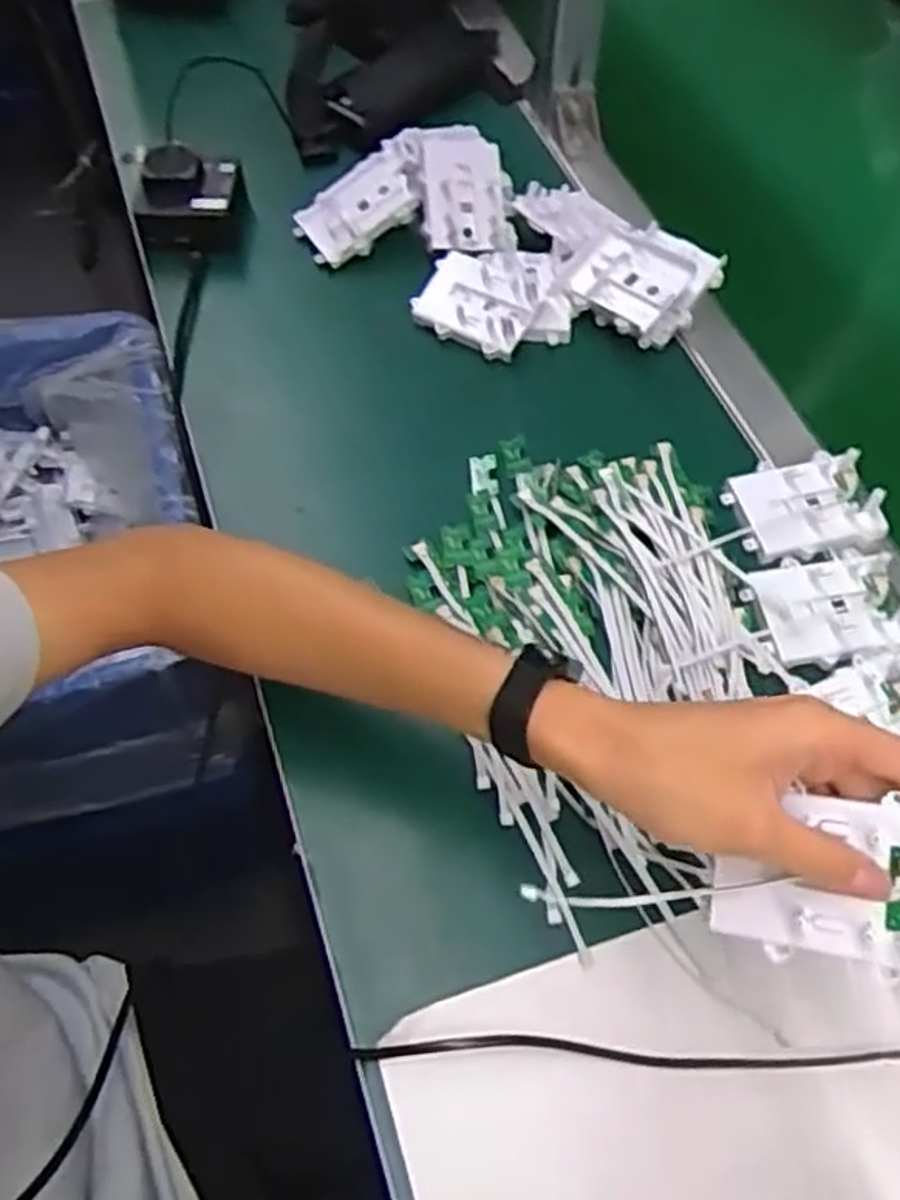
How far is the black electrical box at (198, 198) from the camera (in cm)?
70.5
